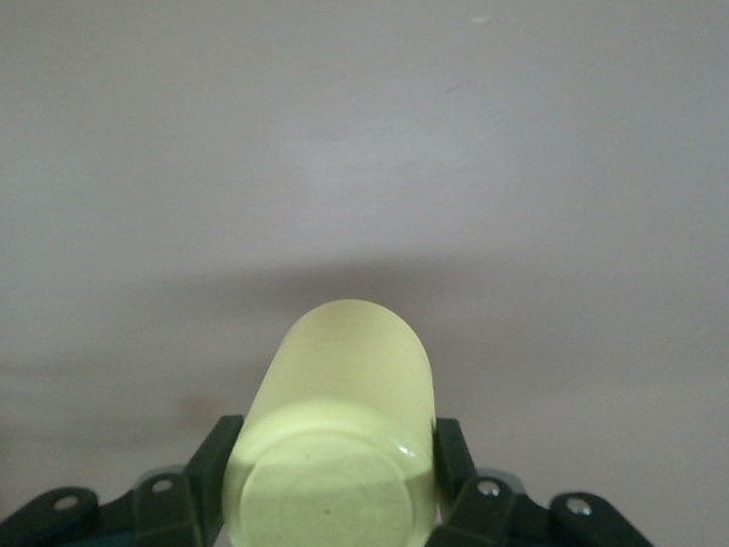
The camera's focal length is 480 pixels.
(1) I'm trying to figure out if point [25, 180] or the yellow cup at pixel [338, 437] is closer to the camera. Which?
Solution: I'd say the yellow cup at pixel [338, 437].
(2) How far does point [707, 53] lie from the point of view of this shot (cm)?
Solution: Maybe 30.0 cm.
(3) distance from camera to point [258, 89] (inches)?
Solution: Around 12.1 in.
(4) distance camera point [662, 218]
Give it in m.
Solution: Close to 0.314 m.
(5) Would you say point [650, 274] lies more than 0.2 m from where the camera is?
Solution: yes
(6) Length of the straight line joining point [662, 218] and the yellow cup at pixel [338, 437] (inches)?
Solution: Around 11.7 in, point to point.
